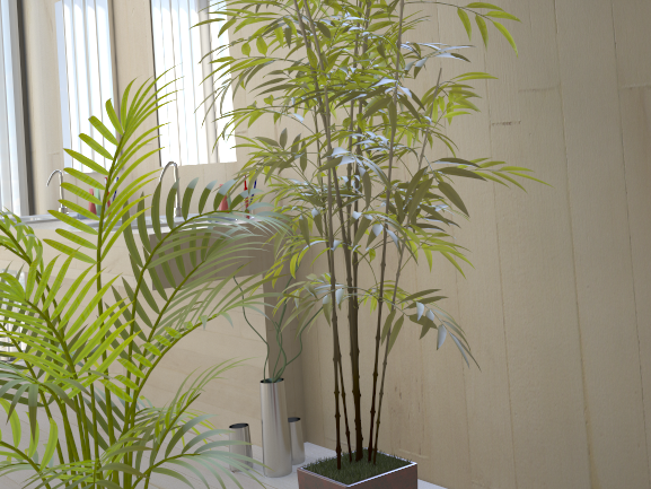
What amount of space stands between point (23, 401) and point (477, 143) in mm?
1348

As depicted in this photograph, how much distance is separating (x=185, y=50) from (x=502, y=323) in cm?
197

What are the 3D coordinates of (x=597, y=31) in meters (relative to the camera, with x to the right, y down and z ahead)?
(0.65, -0.51, 2.31)

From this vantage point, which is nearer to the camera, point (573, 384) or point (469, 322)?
point (573, 384)

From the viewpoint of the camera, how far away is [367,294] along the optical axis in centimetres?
249

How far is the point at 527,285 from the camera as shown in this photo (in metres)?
2.61

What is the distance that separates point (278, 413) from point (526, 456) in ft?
2.80

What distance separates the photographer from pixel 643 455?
2.37 metres

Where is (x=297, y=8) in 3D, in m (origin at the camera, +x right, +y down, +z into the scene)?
(-0.07, -0.53, 2.22)

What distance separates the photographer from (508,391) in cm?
273

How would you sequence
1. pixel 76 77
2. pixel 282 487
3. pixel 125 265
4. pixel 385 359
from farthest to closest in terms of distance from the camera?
pixel 76 77 → pixel 125 265 → pixel 282 487 → pixel 385 359

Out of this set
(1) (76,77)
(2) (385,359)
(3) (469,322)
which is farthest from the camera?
(1) (76,77)

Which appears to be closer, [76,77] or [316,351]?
[316,351]

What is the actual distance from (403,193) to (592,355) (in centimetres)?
62

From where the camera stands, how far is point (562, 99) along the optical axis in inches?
95.8

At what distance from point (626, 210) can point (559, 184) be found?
0.22 metres

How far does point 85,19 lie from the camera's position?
4796 mm

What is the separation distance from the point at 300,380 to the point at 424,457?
653mm

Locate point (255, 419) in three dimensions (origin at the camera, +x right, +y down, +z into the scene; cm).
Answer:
(-24, 60, 359)

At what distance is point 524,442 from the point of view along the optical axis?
8.86 ft

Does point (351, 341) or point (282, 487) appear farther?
point (282, 487)

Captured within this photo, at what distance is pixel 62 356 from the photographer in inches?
78.7

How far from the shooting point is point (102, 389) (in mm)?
4710
